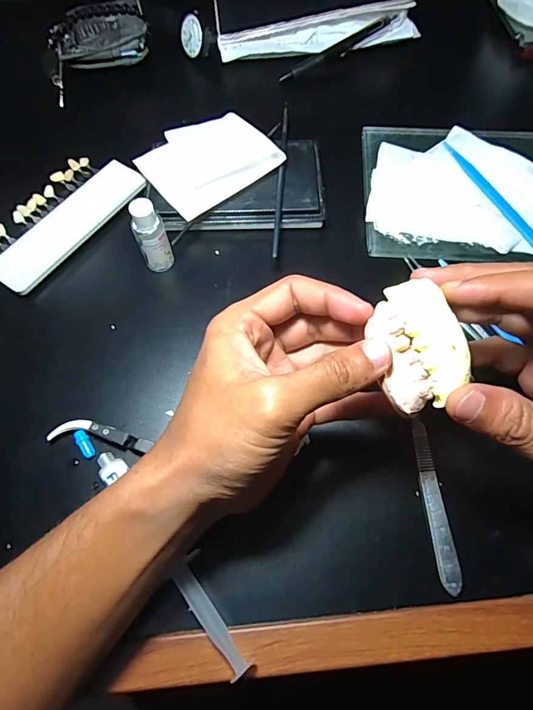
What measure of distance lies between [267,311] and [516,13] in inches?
19.82

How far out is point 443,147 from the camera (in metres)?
0.36

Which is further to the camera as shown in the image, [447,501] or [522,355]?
[447,501]

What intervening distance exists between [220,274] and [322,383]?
18.9cm

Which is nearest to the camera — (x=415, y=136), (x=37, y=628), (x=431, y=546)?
(x=37, y=628)

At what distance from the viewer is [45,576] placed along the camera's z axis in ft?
0.57

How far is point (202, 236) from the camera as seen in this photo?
0.35m

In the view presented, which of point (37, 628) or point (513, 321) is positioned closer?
point (37, 628)

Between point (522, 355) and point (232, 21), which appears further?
point (232, 21)

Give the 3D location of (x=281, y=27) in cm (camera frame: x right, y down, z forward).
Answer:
(1.6, -34.8, 43.0)

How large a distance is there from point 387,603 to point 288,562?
2.40 inches

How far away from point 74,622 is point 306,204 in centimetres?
31.2

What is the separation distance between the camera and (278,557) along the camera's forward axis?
25.0cm

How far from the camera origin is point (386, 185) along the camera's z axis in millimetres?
353

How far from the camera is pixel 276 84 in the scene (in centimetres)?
43.5

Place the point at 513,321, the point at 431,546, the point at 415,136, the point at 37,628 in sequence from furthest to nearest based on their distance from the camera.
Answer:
1. the point at 415,136
2. the point at 431,546
3. the point at 513,321
4. the point at 37,628

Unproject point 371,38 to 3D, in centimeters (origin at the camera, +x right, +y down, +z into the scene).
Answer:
(11.3, -33.9, 43.4)

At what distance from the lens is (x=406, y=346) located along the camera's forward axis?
0.620 feet

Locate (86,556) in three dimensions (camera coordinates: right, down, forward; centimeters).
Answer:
(-7.8, 8.7, 17.6)

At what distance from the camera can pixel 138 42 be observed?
1.323ft

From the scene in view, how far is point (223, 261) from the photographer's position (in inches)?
13.38

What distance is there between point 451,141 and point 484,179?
0.161 ft

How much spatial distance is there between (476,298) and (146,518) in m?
0.18
